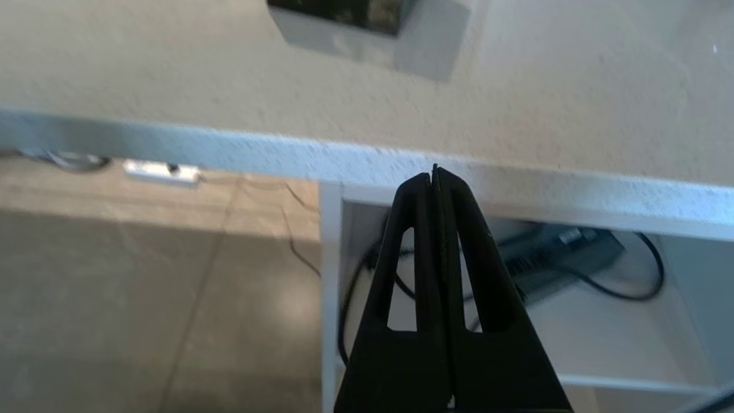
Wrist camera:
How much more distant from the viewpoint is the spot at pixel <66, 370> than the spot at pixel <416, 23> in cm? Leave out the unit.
69
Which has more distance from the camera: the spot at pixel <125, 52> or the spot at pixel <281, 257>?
spot at pixel <281, 257>
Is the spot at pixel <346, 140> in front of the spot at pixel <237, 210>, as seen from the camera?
Yes.
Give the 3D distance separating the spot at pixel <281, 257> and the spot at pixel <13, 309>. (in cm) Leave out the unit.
63
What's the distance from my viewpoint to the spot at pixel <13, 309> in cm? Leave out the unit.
114
